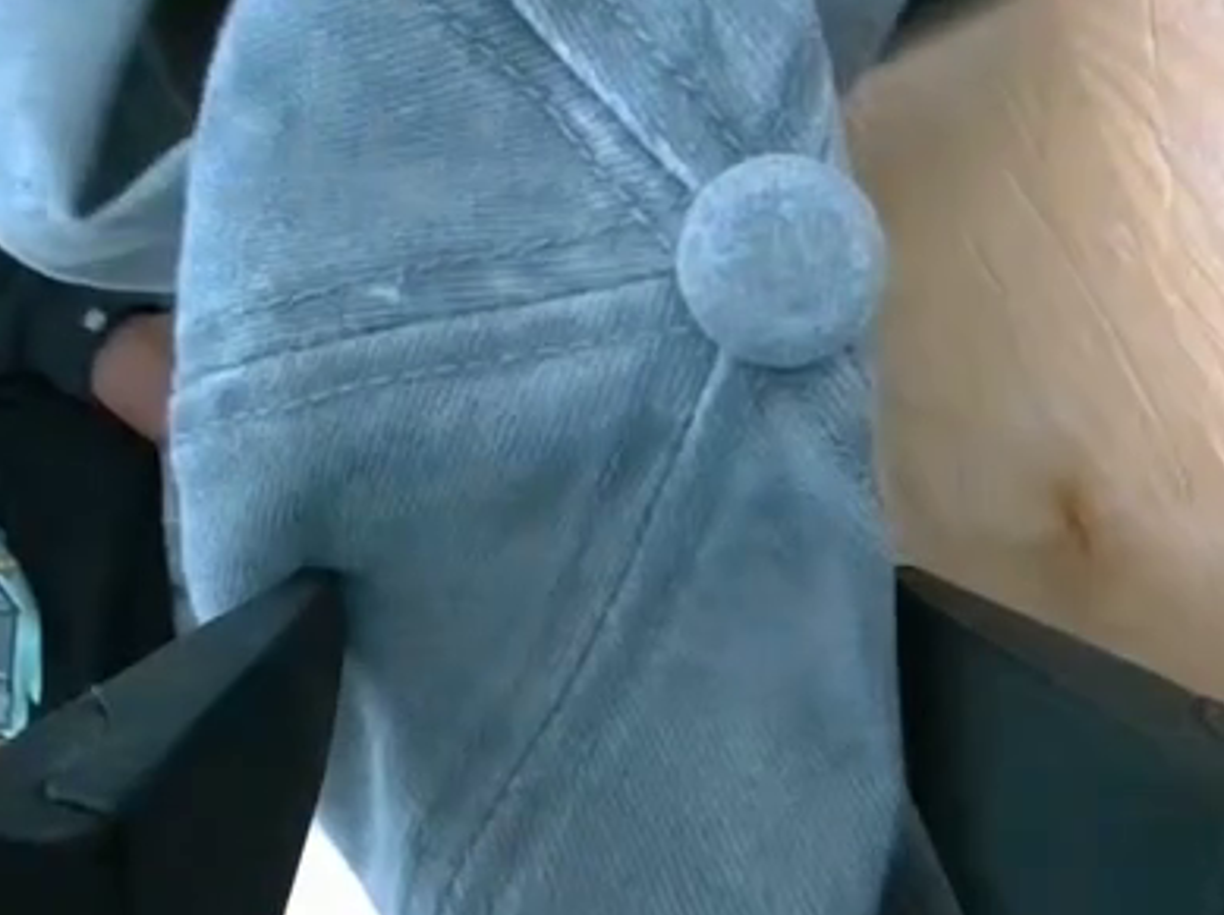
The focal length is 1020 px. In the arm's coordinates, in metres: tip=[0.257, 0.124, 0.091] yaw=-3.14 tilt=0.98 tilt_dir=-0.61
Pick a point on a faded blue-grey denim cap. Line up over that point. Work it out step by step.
Faded blue-grey denim cap: pixel (558, 492)
Going straight down, the gripper lands at: (596, 608)
Error right in the image: about 0.006 m, after correcting for the viewing angle (in raw pixels, the point is left of the landing spot)
Error up in the image: about 0.012 m
Image right, in the arm's axes = (cos(yaw), sin(yaw)) = (cos(-3.14), sin(-3.14)) = (-1.000, -0.002)
Image up, in the arm's axes = (-sin(yaw), cos(yaw)) = (0.002, -1.000)
Move = error right * image right + error up * image up = 0.006 * (-1.000, -0.002) + 0.012 * (0.002, -1.000) = (-0.006, -0.012) m
New position = tip + move = (0.257, 0.124) + (-0.006, -0.012) = (0.251, 0.112) m
Length of the move = sqrt((-0.006)^2 + (-0.012)^2) = 0.013 m
Lined up before moving (within 0.02 m)? 0.013 < 0.02, so yes
